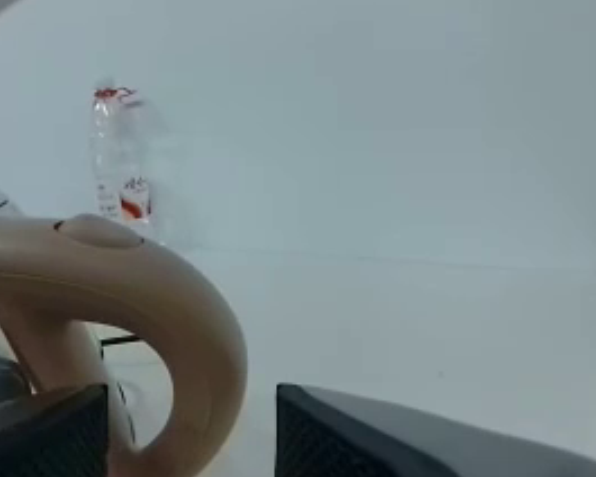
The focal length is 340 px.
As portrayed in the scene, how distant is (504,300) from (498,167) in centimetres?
16.2

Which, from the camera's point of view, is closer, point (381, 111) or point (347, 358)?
point (347, 358)

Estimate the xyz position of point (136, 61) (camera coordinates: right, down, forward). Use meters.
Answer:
(-0.253, -0.297, 0.475)

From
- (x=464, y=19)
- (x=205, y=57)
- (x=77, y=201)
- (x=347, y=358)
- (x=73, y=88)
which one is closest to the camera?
(x=347, y=358)

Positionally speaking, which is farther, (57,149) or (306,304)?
(57,149)

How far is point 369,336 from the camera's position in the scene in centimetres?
34.2

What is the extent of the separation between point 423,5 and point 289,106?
218 mm

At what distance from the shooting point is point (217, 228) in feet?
1.79

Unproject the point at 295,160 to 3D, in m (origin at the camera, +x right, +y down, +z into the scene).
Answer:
(-0.001, -0.110, 0.482)

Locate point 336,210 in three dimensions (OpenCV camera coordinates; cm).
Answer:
(5.5, -3.9, 49.4)

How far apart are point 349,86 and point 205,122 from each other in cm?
21.7

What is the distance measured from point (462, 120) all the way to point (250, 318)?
1.157 feet

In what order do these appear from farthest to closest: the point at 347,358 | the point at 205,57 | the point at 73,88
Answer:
the point at 73,88 > the point at 205,57 > the point at 347,358

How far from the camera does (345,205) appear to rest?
0.49 m

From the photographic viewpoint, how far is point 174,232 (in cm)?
56.8

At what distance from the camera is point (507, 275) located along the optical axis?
1.478 feet

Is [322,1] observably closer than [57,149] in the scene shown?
Yes

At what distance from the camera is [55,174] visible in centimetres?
59.1

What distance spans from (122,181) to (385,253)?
40.5 centimetres

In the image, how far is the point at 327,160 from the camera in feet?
1.55

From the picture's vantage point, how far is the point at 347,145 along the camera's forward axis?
0.46 m

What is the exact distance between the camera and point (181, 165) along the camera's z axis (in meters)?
0.52

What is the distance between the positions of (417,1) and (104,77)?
50.3cm
